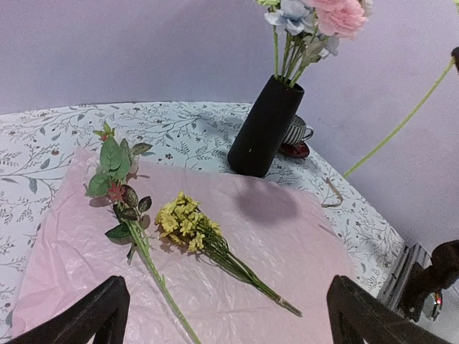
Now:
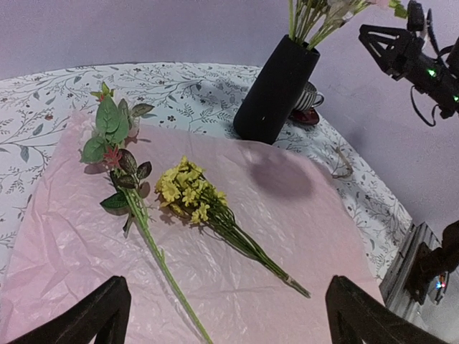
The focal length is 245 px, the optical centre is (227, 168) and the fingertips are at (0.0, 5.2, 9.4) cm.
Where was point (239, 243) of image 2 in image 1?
[233, 268]
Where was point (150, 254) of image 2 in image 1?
[152, 279]
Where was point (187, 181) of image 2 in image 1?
[184, 214]
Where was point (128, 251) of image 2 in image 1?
[132, 277]
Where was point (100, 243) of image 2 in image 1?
[106, 269]
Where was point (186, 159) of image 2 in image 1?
[182, 194]
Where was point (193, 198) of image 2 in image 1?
[190, 229]
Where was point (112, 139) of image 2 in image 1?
[115, 175]
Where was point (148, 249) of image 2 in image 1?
[150, 275]
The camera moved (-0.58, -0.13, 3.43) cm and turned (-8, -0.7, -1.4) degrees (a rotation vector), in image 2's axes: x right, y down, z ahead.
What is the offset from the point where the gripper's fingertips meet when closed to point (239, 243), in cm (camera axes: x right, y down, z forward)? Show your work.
Match in image 1: (233, 268)
Lens distortion: too large to triangulate
Depth by eye ≈ 31.0 cm
Right of the camera ≈ 1.6 cm
Down from the camera ≈ 9.8 cm
Offset = (right, down, depth) − fingertips = (1.6, 9.8, 31.0) − (0.0, 5.2, 9.4) = (1.6, 4.6, 21.6) cm
Between the fingers? no
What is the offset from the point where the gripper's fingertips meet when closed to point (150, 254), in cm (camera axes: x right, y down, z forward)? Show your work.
Match in image 1: (152, 279)
Lens distortion: too large to triangulate
Depth by eye ≈ 26.5 cm
Right of the camera ≈ -9.0 cm
Down from the camera ≈ 10.0 cm
Offset = (right, down, depth) − fingertips = (-9.0, 10.0, 26.5) − (0.0, 5.2, 9.4) = (-9.0, 4.8, 17.1) cm
Between the fingers? no
